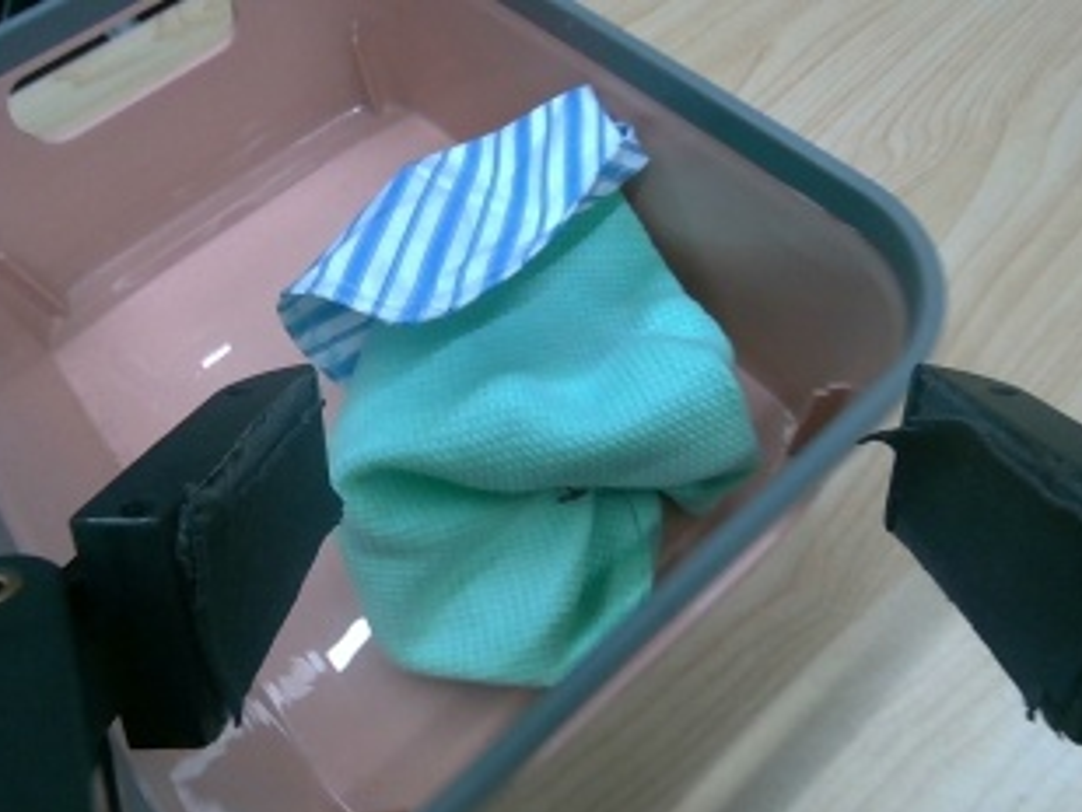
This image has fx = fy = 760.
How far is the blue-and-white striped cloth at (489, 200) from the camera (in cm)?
20.5
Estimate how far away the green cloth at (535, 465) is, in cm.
19.1
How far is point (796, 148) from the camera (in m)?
0.177
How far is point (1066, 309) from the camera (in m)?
0.249
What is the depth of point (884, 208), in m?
0.165
